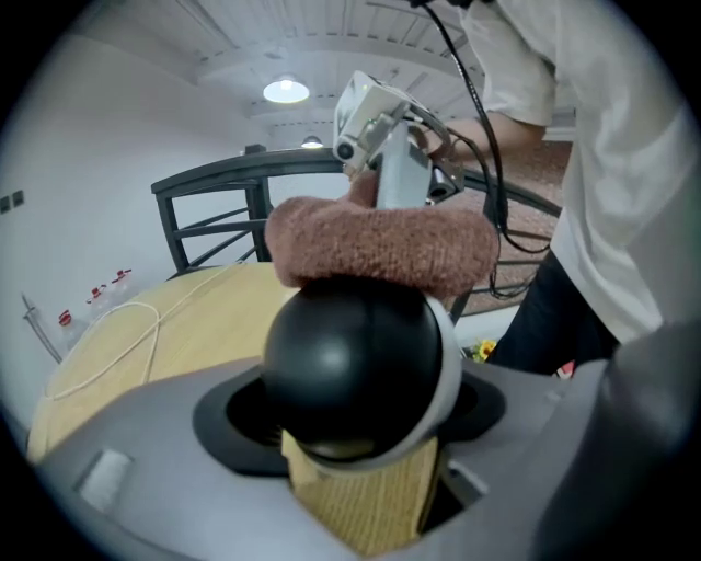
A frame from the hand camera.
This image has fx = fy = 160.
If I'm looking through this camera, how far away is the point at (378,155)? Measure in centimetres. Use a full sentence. Measured from the camera, the point at (378,155) is 12.1 centimeters away.
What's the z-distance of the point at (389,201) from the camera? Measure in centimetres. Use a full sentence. The point at (389,201) sits 8.6 centimeters from the camera.
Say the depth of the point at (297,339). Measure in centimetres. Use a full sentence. The camera is separated from the point at (297,339) by 7.3 centimeters.
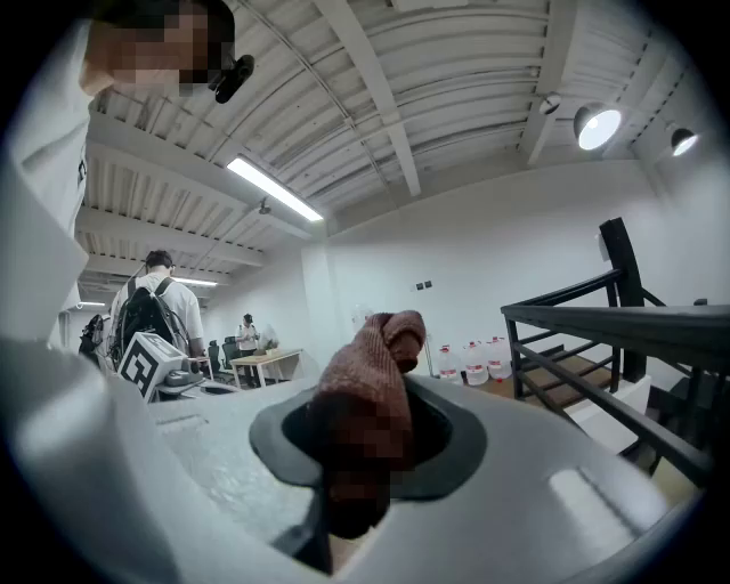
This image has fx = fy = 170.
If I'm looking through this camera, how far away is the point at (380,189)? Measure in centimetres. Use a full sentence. Measured from the camera, the point at (380,189) is 220.8 centimeters away.
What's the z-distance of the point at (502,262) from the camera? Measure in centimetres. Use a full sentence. The point at (502,262) sits 166.6 centimeters from the camera.
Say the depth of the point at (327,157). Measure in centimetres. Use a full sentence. The camera is separated from the point at (327,157) by 154.3 centimeters.
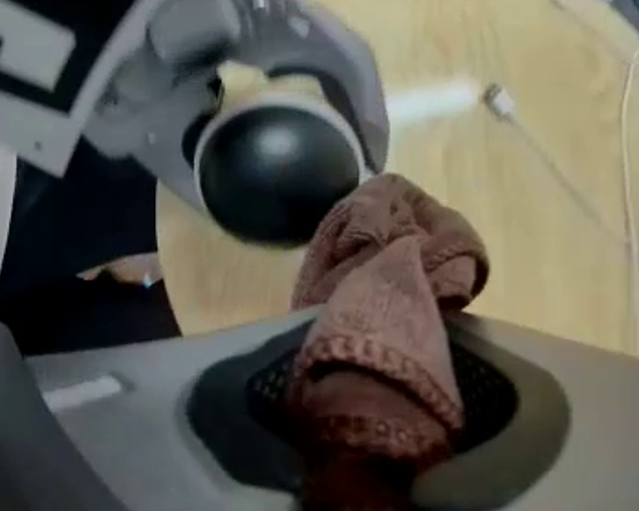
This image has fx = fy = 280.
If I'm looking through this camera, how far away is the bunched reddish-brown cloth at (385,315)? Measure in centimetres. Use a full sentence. Measured from the camera, the bunched reddish-brown cloth at (385,315) is 8.5 centimeters away.
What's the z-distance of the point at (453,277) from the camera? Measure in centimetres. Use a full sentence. The point at (453,277) sits 10.1 centimeters from the camera.
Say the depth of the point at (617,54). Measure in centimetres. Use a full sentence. The camera is separated from the point at (617,54) by 12.7 centimeters.
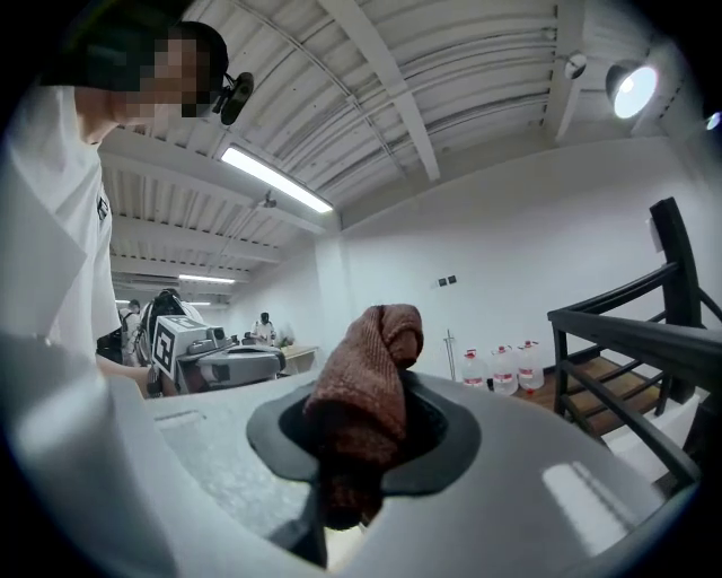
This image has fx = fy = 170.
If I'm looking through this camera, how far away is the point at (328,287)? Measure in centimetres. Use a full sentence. Measured from the camera, the point at (328,287) is 243.1 centimeters away.
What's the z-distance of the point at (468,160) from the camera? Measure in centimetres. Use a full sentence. The point at (468,160) sits 151.4 centimeters from the camera.
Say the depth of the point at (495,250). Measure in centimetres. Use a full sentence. The camera is separated from the point at (495,250) by 148.7 centimeters.
